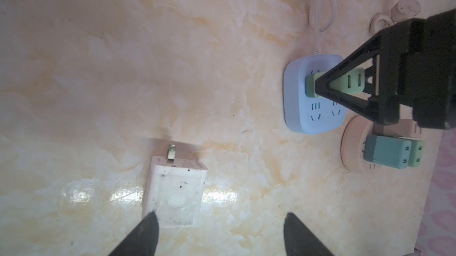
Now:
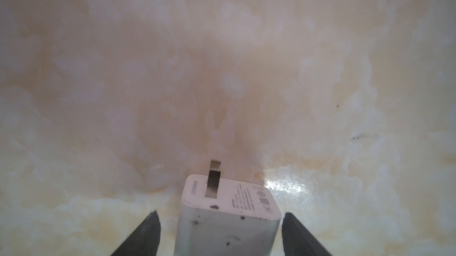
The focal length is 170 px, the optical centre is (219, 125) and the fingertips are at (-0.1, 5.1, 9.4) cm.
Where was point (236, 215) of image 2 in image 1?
[185, 169]
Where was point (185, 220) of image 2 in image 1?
[156, 174]
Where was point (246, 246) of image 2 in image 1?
[190, 187]
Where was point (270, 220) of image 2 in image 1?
[203, 170]
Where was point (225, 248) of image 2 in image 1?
[179, 189]
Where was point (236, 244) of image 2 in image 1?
[185, 187]
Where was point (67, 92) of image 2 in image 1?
[63, 100]
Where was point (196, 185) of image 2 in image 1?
[159, 159]
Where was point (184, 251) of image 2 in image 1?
[155, 195]
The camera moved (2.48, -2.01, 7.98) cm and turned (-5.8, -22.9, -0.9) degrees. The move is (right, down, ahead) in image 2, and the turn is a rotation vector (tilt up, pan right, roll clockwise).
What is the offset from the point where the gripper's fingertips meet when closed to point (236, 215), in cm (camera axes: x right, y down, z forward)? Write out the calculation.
Match in image 1: (185, 169)
Lens distortion: small
Without the rotation = (185, 169) rotated by (5.8, 22.9, 0.9) degrees = (253, 151)
Shift in y = 151 - 215 = -64 px
Pixels from centre = 151 - 125 = 26 px
Depth = (focal length · move down - pixels from centre · move ahead) / shift = (170 · (-2.01) - 26 · 7.98) / (-64) = (-341.7 - 207.48) / (-64) = -549.18 / (-64) = 8.6 cm
Right of the camera ≈ 0.9 cm
Down from the camera ≈ 4.2 cm
From the fingertips = (right, down, depth) - fingertips = (0.9, 4.2, 8.6) - (-0.1, 5.1, 9.4) = (1.0, -0.9, -0.8) cm
Is that point where the fingertips would close? maybe
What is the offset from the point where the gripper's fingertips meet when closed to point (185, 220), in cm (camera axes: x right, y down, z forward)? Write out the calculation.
Match in image 1: (156, 174)
Lens distortion: small
Without the rotation = (156, 174) rotated by (5.8, 22.9, 0.9) degrees = (227, 153)
Shift in y = 153 - 220 = -67 px
Pixels from centre = 153 - 125 = 28 px
Depth = (focal length · move down - pixels from centre · move ahead) / shift = (170 · (-2.01) - 28 · 7.98) / (-67) = (-341.7 - 223.44) / (-67) = -565.14 / (-67) = 8.4 cm
Right of the camera ≈ -1.7 cm
Down from the camera ≈ 4.4 cm
From the fingertips = (right, down, depth) - fingertips = (-1.7, 4.4, 8.4) - (-0.1, 5.1, 9.4) = (-1.6, -0.7, -1.0) cm
Is that point where the fingertips would close? maybe
